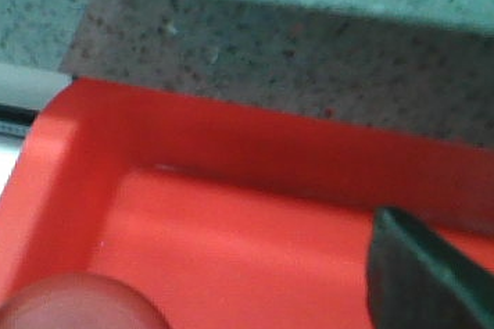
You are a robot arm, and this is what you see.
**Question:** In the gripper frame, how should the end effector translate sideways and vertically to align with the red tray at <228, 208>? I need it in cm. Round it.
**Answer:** 2 centimetres to the right, 4 centimetres down

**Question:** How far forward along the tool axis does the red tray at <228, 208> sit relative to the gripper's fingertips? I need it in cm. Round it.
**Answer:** 9 centimetres

